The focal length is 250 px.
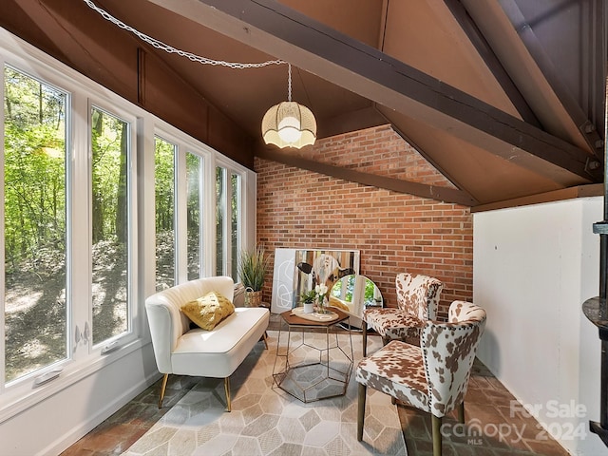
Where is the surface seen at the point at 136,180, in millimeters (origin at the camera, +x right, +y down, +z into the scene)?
(-1445, -414, 2197)

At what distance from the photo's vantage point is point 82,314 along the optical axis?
174 cm

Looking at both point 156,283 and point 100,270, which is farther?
point 156,283

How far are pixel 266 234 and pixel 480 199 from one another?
3.01m

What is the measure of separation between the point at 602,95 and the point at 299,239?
331cm

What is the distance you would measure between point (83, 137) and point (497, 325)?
3.70m

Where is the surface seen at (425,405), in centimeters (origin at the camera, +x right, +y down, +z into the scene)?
(69, 101, 145)

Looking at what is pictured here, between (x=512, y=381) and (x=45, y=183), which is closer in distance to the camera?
(x=45, y=183)

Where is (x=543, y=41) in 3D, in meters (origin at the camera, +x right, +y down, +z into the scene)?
(1.15, -0.89, 1.22)

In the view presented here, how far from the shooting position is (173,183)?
2695 mm

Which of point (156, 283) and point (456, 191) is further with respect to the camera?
point (456, 191)

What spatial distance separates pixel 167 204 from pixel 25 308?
1337mm

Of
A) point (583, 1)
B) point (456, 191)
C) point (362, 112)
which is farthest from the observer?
point (362, 112)

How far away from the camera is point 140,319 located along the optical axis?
2.18m

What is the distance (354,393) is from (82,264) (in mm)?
2268

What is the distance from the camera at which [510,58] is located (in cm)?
132

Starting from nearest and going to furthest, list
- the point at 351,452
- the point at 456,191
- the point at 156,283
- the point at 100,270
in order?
the point at 351,452, the point at 100,270, the point at 156,283, the point at 456,191

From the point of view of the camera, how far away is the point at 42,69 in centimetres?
152

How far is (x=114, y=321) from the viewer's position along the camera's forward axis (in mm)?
2021

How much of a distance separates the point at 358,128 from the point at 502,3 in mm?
2547

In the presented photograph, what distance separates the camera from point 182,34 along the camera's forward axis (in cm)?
203

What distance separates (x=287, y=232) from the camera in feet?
13.6

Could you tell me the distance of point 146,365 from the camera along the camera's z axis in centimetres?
221
